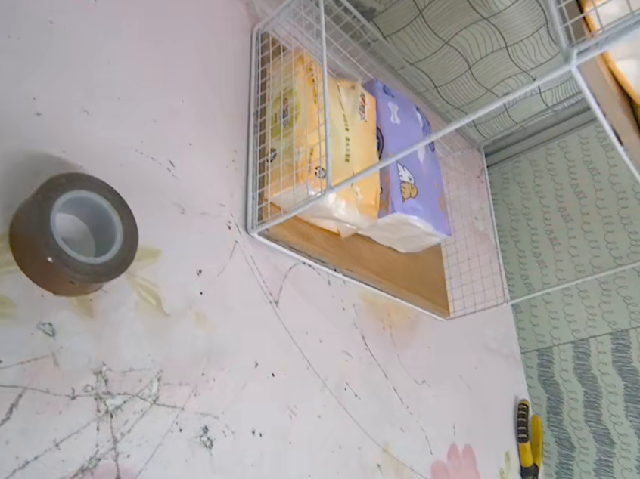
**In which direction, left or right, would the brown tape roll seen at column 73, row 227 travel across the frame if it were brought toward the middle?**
right

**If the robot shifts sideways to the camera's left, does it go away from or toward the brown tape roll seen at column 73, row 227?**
toward

